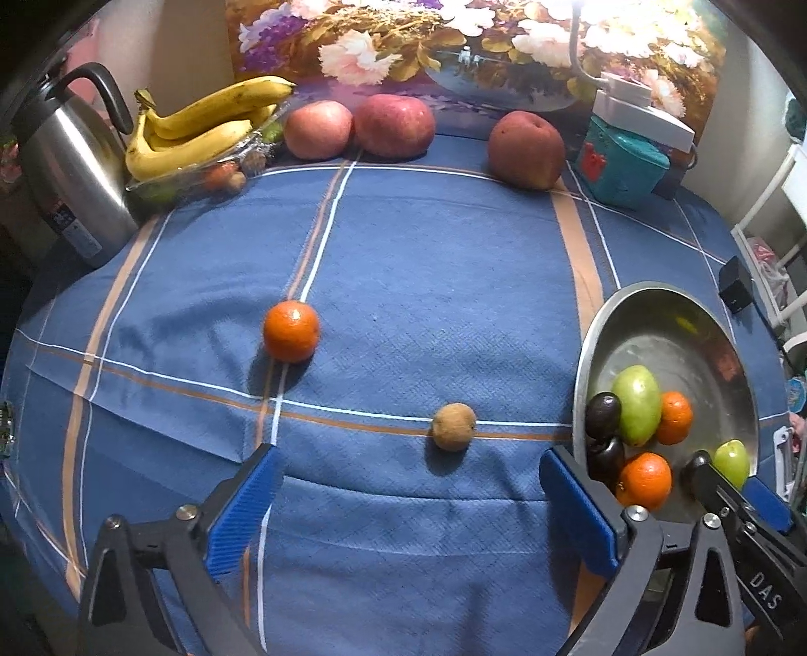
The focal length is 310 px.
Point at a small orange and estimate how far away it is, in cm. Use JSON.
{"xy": [292, 322], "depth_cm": 16.0}
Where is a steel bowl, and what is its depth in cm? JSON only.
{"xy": [651, 324], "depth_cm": 19.2}
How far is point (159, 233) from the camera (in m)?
0.231
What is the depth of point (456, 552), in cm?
14.3
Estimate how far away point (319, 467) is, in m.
0.159
